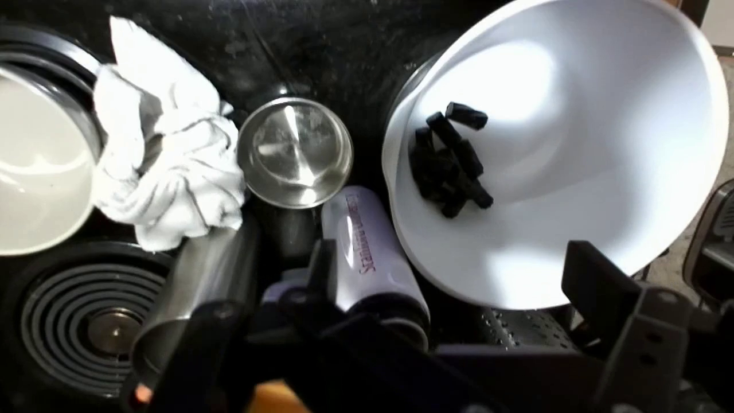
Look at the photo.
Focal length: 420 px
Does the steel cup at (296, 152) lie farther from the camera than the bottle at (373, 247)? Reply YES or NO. YES
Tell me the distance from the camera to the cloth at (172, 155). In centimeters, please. Roughly 34.2 cm.
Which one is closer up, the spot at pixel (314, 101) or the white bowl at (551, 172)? The spot at pixel (314, 101), it seems.
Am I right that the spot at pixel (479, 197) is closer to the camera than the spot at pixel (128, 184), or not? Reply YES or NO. NO
